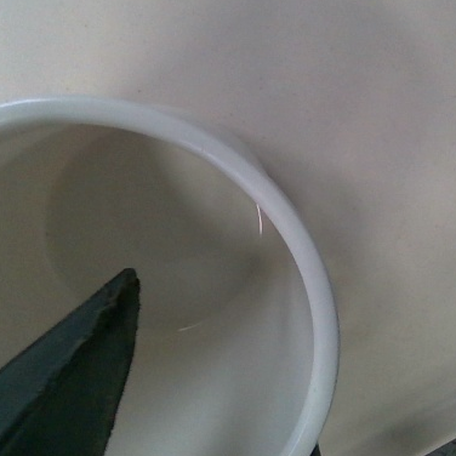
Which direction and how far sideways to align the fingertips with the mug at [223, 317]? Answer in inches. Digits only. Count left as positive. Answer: +1.1
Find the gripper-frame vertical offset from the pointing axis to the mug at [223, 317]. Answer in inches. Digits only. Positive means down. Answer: +2.3
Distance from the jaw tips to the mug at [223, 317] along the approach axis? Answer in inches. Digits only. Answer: 1.9
